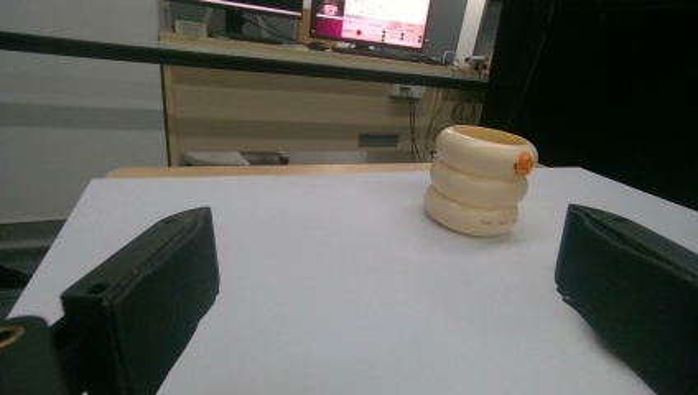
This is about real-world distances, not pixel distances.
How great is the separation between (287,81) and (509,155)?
123.8 centimetres

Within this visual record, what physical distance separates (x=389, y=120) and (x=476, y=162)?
4.526 feet

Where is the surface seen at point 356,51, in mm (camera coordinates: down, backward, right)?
(-720, -1760, 33)

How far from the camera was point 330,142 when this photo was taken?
5.330 ft

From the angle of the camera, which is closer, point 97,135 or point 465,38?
point 97,135

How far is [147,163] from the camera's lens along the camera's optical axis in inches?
52.22

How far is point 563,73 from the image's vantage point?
3.996ft

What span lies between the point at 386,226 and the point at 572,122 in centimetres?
110.6

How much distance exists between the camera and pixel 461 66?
1762 mm

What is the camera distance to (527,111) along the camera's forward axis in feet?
4.546

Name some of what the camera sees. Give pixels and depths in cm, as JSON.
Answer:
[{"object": "cup", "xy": [479, 180], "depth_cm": 35.2}]

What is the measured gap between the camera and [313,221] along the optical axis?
36.5 centimetres

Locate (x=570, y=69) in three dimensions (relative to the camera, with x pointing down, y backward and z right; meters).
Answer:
(-0.430, -1.194, 0.743)

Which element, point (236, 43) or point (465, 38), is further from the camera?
point (465, 38)

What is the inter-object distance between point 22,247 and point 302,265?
148.7 cm

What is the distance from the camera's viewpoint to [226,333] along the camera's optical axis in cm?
21.7

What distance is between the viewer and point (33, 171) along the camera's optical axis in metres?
1.195

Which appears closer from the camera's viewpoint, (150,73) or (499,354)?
(499,354)
